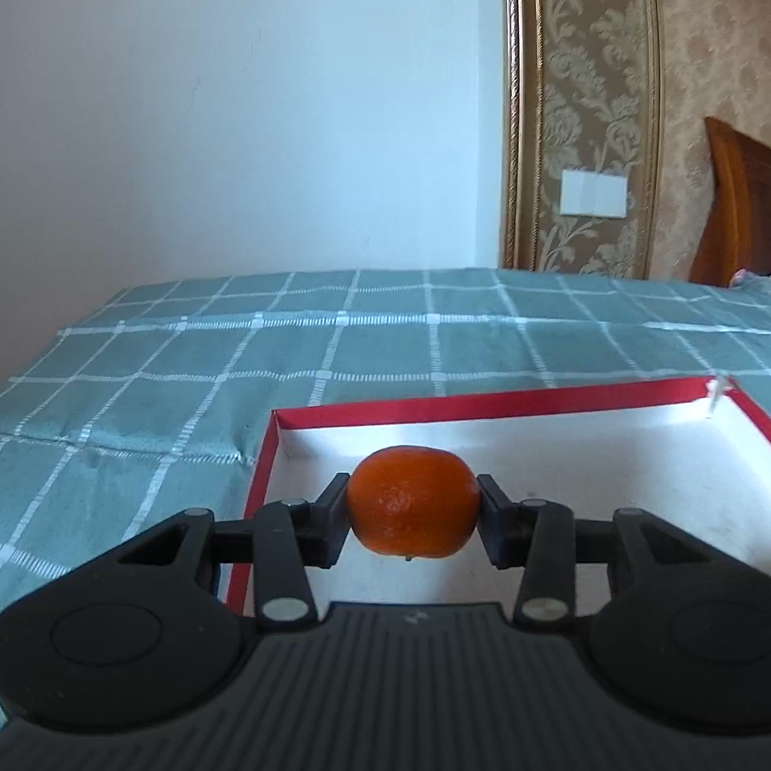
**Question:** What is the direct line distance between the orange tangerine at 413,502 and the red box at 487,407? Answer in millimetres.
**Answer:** About 152 millimetres, straight-line.

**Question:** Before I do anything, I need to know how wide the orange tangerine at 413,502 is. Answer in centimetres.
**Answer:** Approximately 3.8 centimetres.

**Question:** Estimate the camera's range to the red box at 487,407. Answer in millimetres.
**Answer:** About 261 millimetres from the camera.

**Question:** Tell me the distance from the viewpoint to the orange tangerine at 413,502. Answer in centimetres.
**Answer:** That's 11.7 centimetres.

